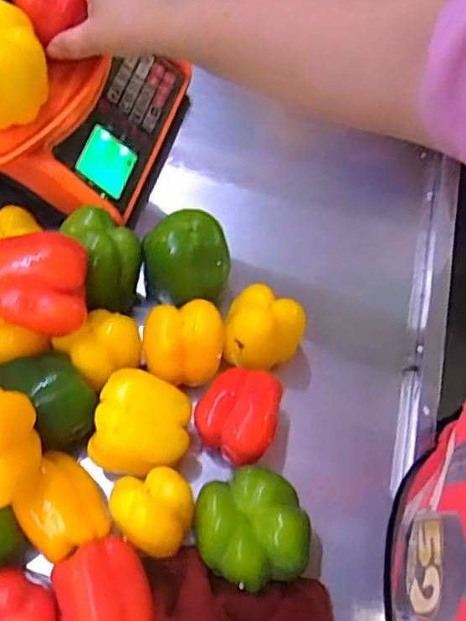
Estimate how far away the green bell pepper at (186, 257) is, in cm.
56.0
